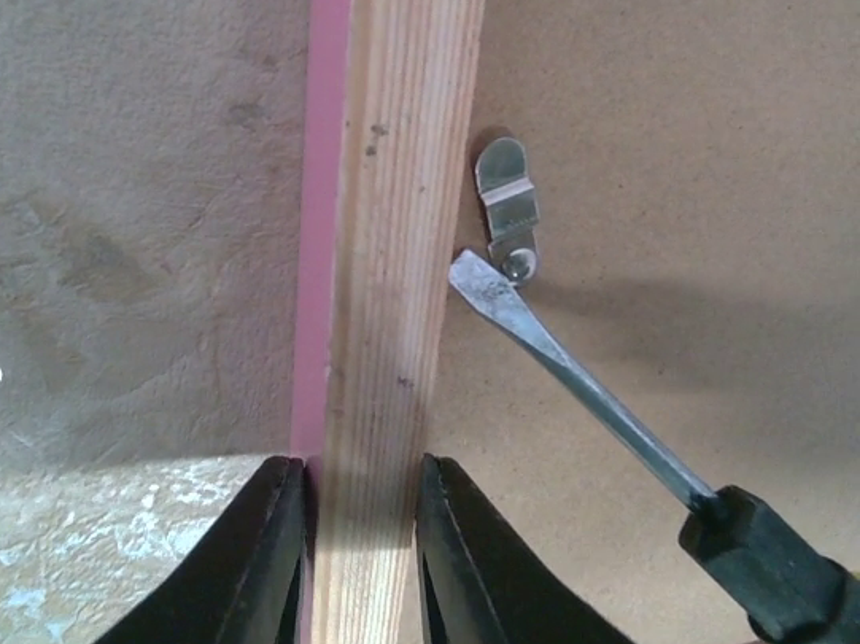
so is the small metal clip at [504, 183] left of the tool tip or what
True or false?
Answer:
false
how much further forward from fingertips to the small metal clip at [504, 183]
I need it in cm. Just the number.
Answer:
1.5
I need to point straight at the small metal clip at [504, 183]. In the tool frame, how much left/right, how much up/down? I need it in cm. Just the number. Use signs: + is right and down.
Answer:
(2.0, -4.5)
